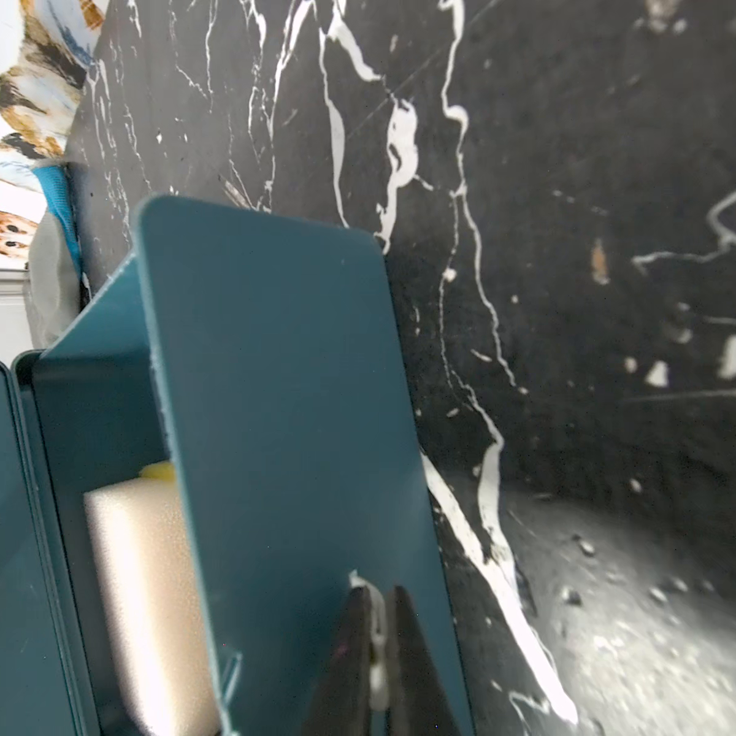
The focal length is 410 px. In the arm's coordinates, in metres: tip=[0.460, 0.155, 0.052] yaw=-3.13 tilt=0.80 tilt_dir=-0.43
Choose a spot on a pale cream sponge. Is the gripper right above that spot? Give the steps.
Pale cream sponge: at (135, 509)
Where the gripper would land: (465, 545)
Gap right in the picture ≈ -0.133 m
Gap up in the picture ≈ -0.016 m (measured parallel to the ground, though from here the point appears above the landing spot)
Picture right, in the arm's axes = (cos(yaw), sin(yaw)) = (cos(-3.13), sin(-3.13)) = (-1.000, -0.012)
Picture up, in the arm's axes = (-sin(yaw), cos(yaw)) = (0.012, -1.000)
Move = gap right × picture right + gap up × picture up = -0.133 × (-1.000, -0.012) + (-0.016) × (0.012, -1.000) = (0.133, 0.018) m
Target = tip + move = (0.460, 0.155) + (0.133, 0.018) = (0.593, 0.173) m
Distance to move = √(0.133² + 0.018²) = 0.134 m
Lined up (within 0.02 m)? 0.134 ≥ 0.02, so no
